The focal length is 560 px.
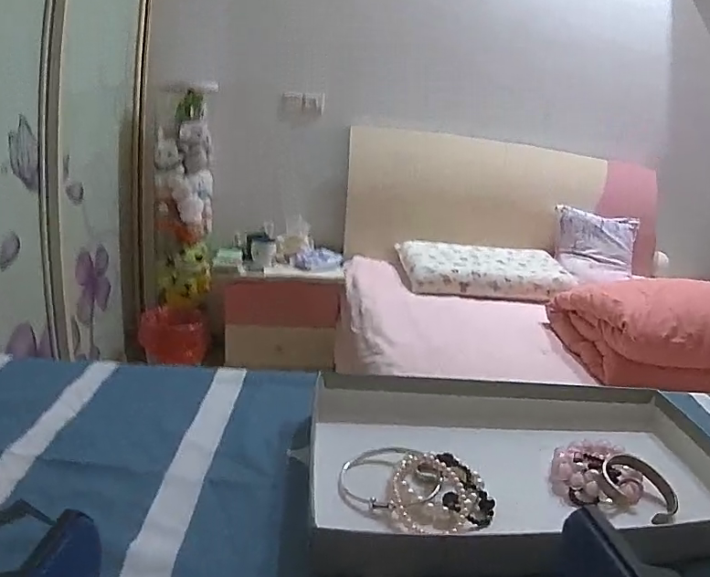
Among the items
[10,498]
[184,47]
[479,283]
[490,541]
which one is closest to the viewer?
[490,541]

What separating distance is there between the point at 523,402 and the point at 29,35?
1.469 m

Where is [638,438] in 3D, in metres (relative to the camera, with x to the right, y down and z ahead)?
(0.259, 0.129, 0.451)

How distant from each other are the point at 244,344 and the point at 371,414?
5.728ft

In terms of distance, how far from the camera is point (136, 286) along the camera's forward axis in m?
2.270

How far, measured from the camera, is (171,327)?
2018 mm

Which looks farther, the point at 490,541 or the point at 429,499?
the point at 429,499

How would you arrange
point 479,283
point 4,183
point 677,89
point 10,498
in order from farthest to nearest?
point 677,89
point 479,283
point 4,183
point 10,498

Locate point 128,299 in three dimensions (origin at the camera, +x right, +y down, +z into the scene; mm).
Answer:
(-937, 31, 2203)

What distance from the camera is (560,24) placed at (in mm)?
2281

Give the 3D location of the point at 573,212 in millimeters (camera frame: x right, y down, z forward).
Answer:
(956, -353, 2334)

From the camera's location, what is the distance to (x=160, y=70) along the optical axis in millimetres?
2185

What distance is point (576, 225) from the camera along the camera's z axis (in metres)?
2.322

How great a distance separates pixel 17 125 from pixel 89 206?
0.524m

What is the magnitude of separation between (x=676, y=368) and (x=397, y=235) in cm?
133.6

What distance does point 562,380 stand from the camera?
4.502 ft

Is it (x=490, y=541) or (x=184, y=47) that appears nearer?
(x=490, y=541)

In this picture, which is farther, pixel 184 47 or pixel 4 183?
pixel 184 47

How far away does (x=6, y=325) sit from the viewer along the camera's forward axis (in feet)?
4.025

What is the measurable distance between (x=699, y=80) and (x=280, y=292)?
2367 mm

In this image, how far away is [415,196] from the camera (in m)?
2.342

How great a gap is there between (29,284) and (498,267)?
1.596 m

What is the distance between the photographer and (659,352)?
1261 millimetres
